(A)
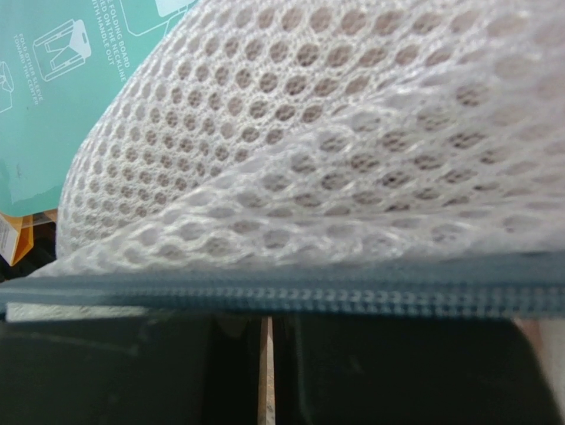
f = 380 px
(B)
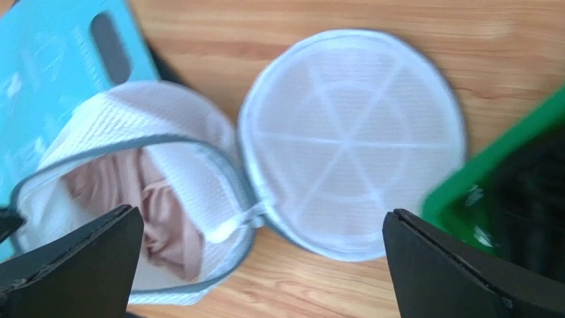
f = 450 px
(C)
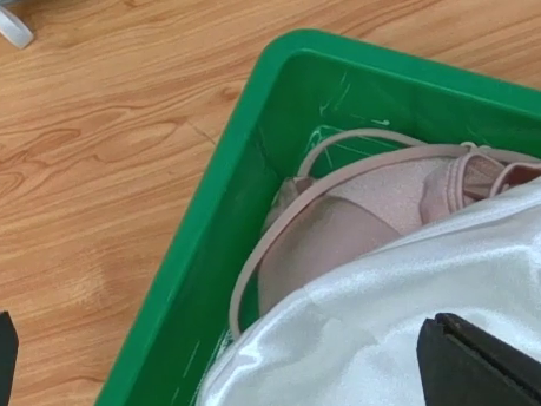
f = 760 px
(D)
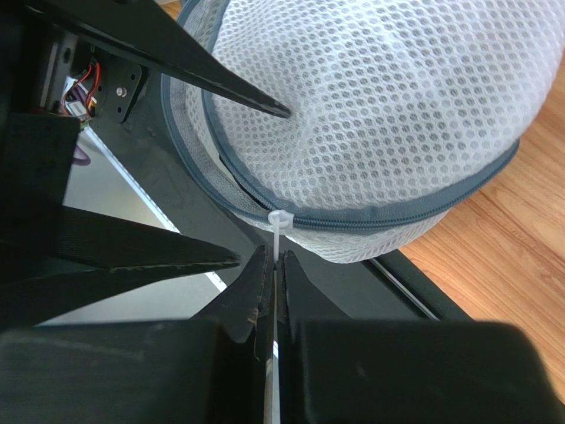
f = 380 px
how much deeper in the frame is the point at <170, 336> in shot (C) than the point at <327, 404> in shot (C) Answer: 0.038 meters.
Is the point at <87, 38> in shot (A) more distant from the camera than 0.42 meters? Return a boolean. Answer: False
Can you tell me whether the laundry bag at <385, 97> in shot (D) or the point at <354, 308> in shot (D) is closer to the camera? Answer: The laundry bag at <385, 97> in shot (D).
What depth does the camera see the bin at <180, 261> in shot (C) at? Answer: 0.287 meters.
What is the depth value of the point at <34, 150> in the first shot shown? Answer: 0.242 meters.
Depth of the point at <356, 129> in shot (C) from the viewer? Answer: 0.332 meters.
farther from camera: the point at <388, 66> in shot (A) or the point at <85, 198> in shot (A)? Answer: The point at <85, 198> in shot (A).
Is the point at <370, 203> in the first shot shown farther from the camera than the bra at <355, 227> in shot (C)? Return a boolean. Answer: False
